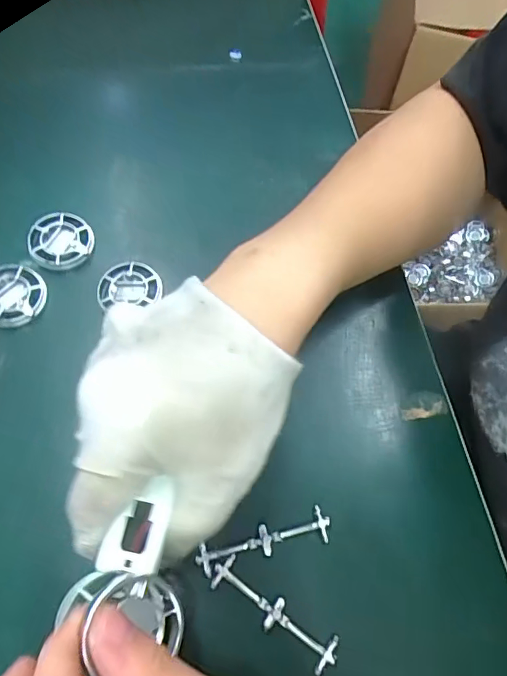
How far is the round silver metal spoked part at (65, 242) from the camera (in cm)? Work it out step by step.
Endpoints: (26, 241), (95, 241)
True span: about 4.4 cm
Span in pixels = 95 - 26 = 69 px
Focal length: about 490 px
Distance = focal length * true span / span in pixels = 490 * 4.4 / 69 = 31.2 cm
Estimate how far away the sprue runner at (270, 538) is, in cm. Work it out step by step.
Endpoints: (197, 564), (330, 519)
True span: about 7.4 cm
Span in pixels = sqrt((330 - 197)^2 + (564 - 519)^2) = 140 px
Distance = focal length * true span / span in pixels = 490 * 7.4 / 140 = 25.9 cm
